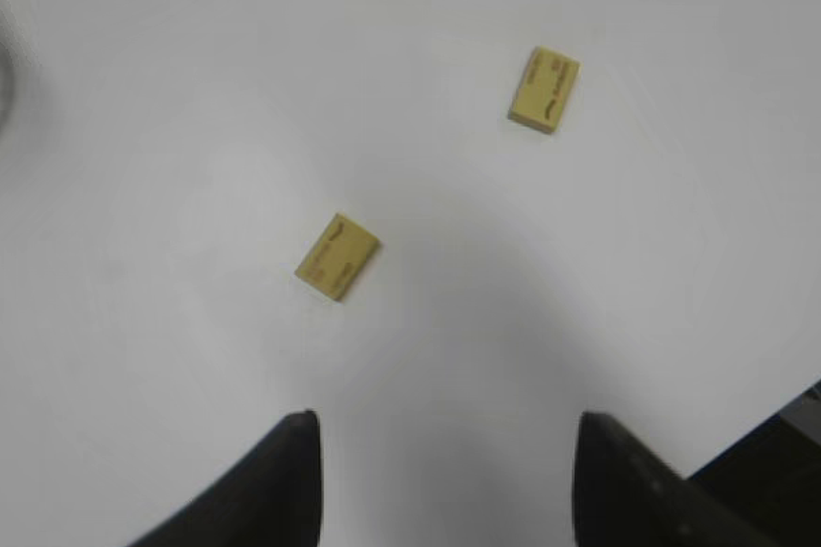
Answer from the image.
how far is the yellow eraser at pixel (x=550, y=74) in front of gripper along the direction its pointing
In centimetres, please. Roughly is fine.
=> 22 cm.
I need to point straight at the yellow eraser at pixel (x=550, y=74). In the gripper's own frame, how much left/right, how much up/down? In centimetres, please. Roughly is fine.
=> Right 5 cm, then up 5 cm.
